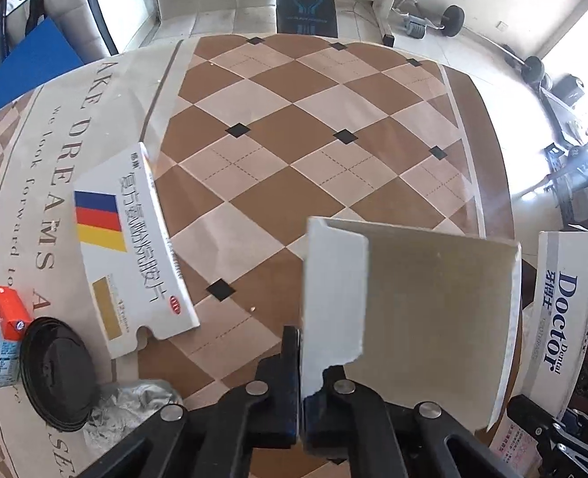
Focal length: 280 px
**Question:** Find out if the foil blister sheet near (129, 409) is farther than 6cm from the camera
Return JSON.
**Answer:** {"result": true}

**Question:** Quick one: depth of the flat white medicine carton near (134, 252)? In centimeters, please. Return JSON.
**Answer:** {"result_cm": 15.9}

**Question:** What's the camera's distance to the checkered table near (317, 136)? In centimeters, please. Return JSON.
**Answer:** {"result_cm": 19.6}

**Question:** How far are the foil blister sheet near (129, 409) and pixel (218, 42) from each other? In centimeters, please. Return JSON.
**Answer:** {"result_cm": 33.2}

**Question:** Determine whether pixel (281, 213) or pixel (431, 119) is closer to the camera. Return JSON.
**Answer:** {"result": "pixel (281, 213)"}

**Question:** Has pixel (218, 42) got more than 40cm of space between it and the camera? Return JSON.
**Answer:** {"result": false}

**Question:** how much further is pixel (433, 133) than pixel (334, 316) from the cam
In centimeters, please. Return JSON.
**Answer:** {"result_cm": 11.0}

